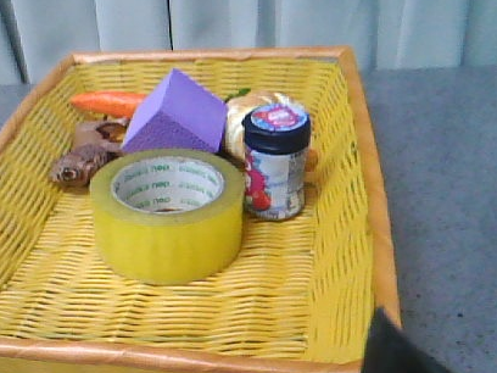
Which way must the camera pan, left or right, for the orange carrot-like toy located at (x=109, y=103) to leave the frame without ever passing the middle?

right

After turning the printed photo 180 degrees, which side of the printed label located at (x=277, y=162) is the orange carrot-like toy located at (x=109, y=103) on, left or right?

right

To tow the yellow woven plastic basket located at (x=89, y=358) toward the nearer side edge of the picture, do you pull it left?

yes

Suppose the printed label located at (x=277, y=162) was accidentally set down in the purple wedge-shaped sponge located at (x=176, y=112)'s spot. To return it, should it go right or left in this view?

right

